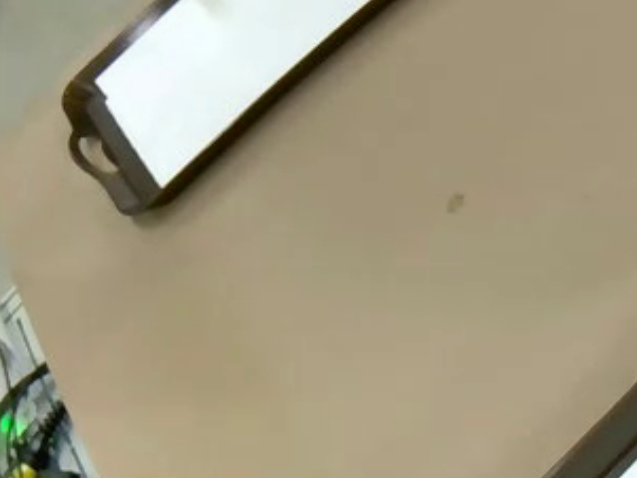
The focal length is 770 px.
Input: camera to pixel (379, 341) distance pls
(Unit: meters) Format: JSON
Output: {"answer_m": 0.529}
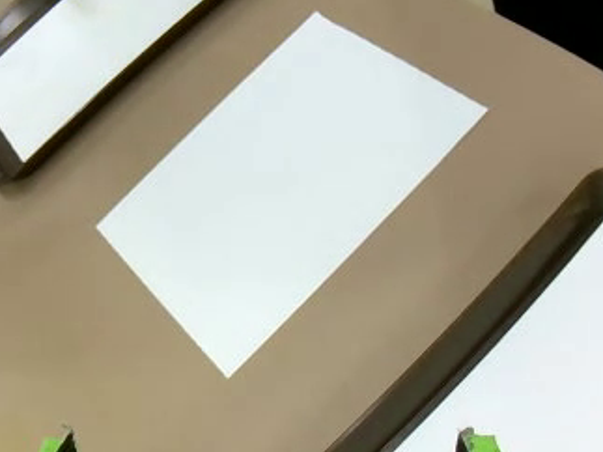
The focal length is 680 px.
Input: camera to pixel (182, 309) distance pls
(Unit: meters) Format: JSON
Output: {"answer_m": 0.533}
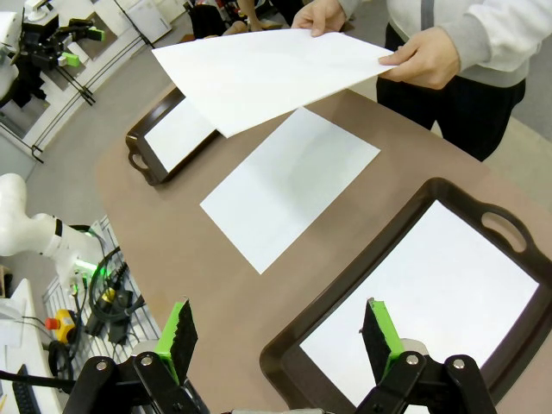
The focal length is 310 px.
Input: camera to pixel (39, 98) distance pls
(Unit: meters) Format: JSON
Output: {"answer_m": 2.792}
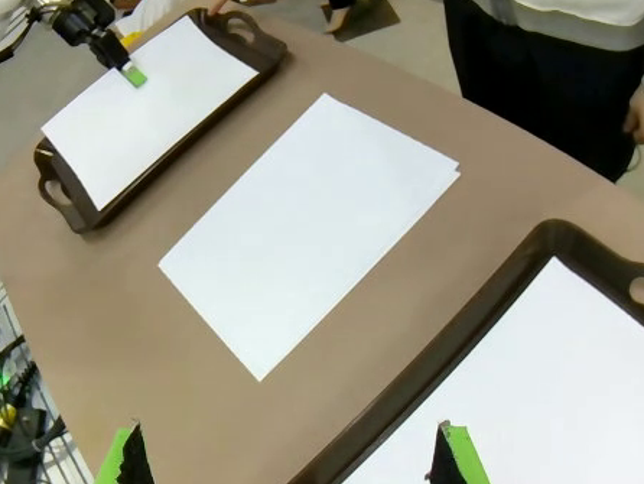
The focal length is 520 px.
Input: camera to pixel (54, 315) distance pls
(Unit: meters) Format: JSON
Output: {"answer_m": 0.618}
